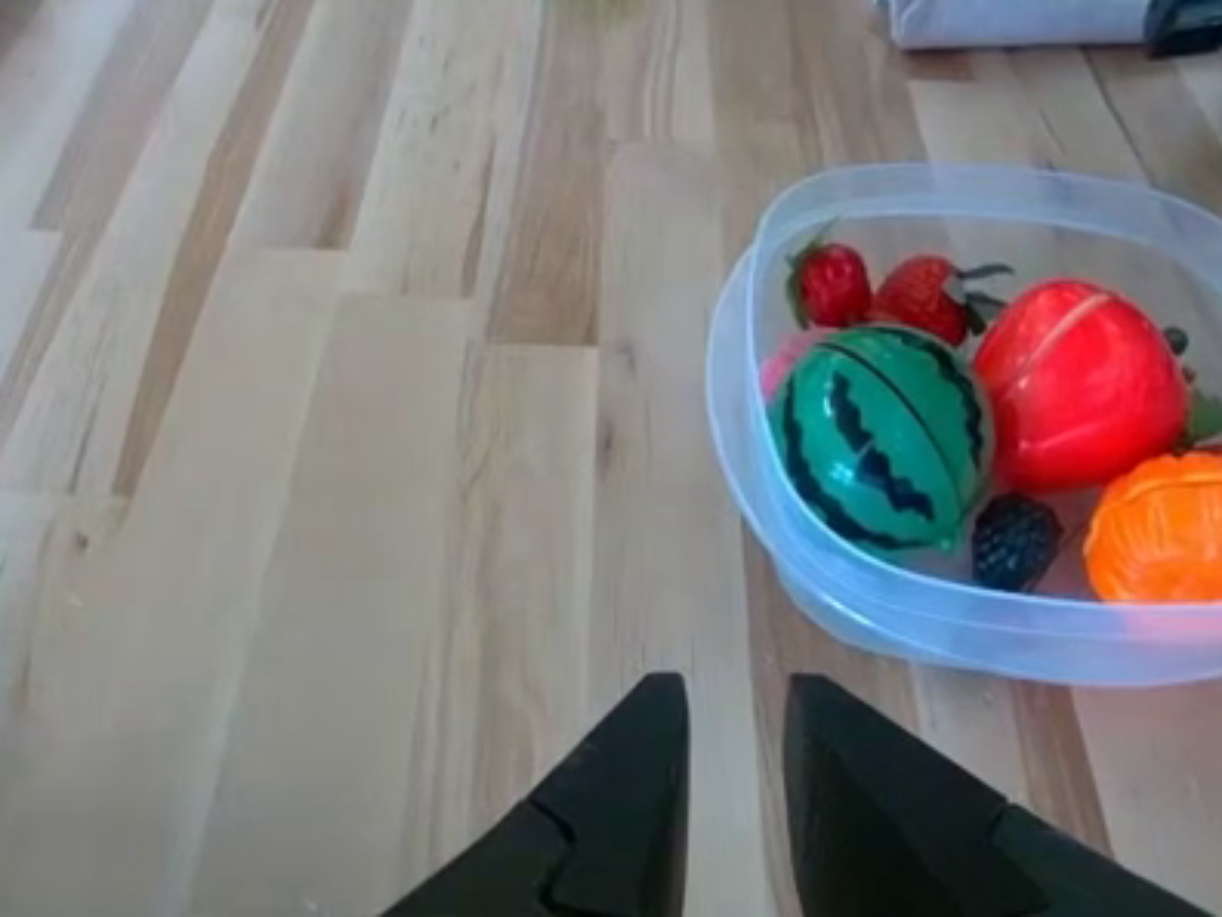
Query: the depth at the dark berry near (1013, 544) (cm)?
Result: 26.4 centimetres
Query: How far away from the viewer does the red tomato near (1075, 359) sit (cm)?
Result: 25.6 centimetres
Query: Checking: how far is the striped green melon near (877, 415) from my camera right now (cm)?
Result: 23.5 centimetres
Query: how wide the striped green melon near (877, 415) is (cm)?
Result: 5.4 centimetres
